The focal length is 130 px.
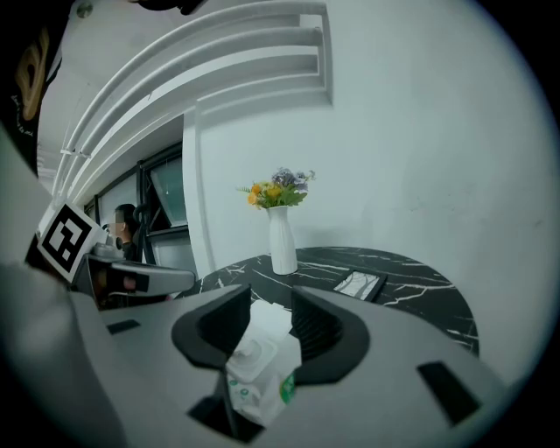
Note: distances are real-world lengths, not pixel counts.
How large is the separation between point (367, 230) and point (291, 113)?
851 millimetres

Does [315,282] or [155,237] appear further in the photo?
[155,237]

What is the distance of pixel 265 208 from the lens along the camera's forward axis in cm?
46.4

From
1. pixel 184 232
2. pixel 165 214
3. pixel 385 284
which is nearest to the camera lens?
pixel 385 284

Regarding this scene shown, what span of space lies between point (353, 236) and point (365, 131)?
0.664 metres

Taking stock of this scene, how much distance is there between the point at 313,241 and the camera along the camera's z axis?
0.740m

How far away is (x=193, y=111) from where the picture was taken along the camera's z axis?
27.10 inches

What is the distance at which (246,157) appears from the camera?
0.735 metres

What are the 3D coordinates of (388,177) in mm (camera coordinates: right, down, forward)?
(565, -232, 513)

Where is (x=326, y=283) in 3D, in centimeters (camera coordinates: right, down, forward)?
(14.4, 16.9, 33.5)

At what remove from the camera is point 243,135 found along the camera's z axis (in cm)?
72.6

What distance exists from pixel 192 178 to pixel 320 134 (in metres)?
0.841

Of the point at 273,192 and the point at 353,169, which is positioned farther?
the point at 353,169

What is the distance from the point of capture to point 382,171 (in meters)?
0.542

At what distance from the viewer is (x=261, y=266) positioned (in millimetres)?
548

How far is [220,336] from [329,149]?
2.937 ft

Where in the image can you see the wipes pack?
[258, 362]

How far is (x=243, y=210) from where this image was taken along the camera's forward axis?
2.487 feet
